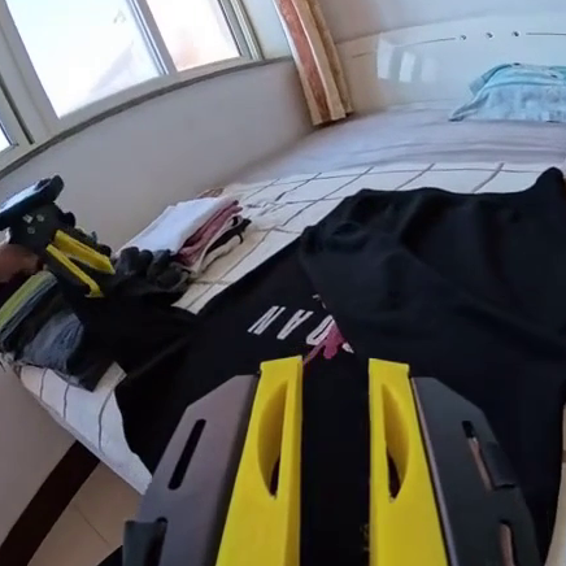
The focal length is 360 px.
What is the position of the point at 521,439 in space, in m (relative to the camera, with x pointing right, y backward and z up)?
(0.194, -0.232, -0.115)

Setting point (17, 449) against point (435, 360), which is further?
point (17, 449)

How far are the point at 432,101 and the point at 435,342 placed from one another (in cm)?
220.8

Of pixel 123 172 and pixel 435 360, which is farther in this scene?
pixel 123 172

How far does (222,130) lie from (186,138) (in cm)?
22.2

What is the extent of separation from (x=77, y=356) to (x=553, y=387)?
0.70 meters

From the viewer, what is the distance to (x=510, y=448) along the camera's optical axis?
0.23 meters

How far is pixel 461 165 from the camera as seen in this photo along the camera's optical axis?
95.0cm

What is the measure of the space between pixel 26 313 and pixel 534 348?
1.05 m

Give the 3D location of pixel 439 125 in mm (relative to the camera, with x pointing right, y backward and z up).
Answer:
(672, -1571, 773)

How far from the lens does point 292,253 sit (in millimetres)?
712

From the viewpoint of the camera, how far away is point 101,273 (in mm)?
613

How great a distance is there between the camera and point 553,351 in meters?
0.29

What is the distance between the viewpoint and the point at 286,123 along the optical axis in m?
2.19

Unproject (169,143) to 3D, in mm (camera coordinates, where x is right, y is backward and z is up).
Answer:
(-533, -1696, 677)

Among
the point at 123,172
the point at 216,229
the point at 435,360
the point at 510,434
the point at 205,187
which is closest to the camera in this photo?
the point at 510,434

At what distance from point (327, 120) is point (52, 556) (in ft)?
8.84

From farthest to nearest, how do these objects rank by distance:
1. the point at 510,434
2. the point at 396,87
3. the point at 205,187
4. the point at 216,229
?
the point at 396,87, the point at 205,187, the point at 216,229, the point at 510,434

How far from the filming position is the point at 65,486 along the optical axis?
128.4cm

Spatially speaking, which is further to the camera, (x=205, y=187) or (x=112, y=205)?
(x=205, y=187)

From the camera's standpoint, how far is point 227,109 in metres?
1.91

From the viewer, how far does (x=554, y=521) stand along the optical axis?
0.557 ft

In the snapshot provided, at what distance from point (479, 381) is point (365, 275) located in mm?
263
